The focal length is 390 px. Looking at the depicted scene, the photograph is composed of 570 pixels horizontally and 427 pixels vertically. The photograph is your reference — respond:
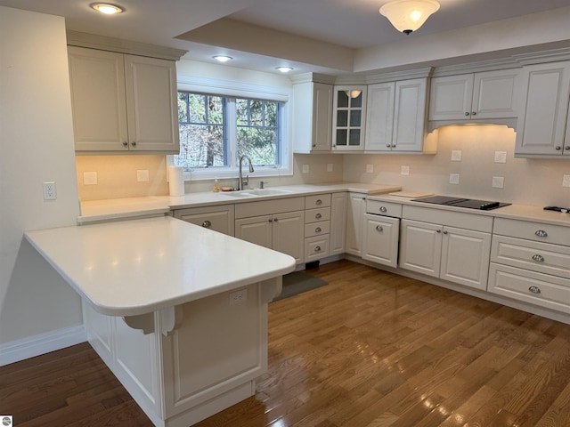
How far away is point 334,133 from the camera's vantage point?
4.58 metres

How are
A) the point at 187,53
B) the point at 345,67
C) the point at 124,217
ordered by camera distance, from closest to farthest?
1. the point at 124,217
2. the point at 187,53
3. the point at 345,67

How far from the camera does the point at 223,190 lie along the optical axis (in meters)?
4.04

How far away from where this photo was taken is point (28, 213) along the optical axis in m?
2.45

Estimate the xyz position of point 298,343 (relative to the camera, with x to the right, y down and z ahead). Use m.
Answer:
(0.10, 0.91, 2.73)

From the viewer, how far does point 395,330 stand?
295cm

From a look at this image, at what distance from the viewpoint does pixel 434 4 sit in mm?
2469

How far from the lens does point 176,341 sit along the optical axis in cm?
175

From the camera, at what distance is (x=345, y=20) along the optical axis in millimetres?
3229

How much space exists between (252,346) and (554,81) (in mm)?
3118

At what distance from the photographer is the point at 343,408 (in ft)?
6.78

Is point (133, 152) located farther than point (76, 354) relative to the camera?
Yes

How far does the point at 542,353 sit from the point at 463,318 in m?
0.62

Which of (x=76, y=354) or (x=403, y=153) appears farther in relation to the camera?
(x=403, y=153)

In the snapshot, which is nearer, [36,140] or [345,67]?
[36,140]

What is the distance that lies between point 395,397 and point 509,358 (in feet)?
3.13

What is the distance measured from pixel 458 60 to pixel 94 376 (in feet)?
12.6

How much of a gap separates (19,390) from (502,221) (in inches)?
143

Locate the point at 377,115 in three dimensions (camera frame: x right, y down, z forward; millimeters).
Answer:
(1034, -1104, 4387)

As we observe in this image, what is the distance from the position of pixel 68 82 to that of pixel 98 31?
50 centimetres

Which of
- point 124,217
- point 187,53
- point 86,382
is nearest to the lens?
point 86,382

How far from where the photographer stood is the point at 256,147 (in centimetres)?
444

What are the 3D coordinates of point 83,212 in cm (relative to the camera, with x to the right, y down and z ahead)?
(-142, -1, 276)
